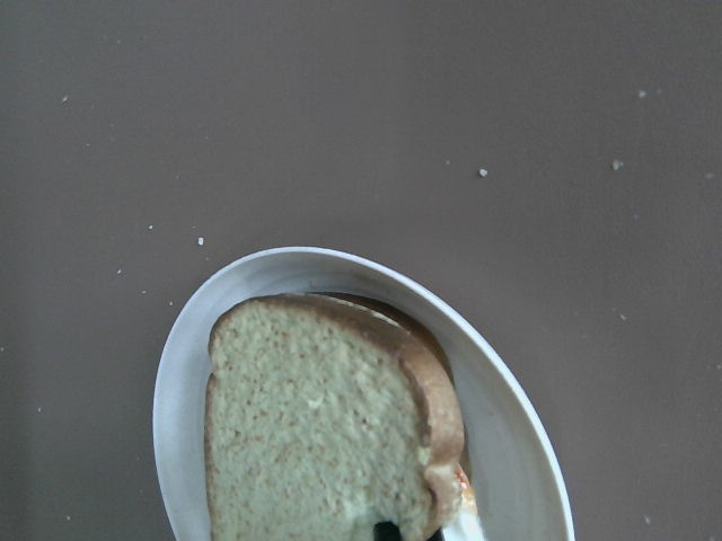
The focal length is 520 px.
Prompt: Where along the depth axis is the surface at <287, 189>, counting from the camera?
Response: Its depth is about 23.8cm.

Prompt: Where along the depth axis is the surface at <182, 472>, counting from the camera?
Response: Its depth is about 26.6cm.

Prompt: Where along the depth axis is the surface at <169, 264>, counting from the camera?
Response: Its depth is about 28.6cm.

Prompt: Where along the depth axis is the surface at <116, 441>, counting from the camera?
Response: Its depth is about 33.1cm.

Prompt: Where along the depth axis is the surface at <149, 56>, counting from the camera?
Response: Its depth is about 27.6cm.

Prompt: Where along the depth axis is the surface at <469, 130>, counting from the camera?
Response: Its depth is about 19.1cm.

